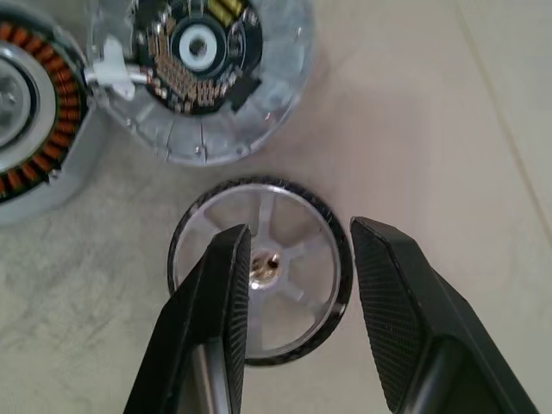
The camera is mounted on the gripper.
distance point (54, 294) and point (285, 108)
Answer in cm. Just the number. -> 13.8
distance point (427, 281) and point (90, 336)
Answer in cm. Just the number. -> 15.7
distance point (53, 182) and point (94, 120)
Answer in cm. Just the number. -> 3.1
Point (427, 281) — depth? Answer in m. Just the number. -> 0.065
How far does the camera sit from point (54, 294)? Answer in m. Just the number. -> 0.160
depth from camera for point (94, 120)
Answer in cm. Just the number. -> 14.7
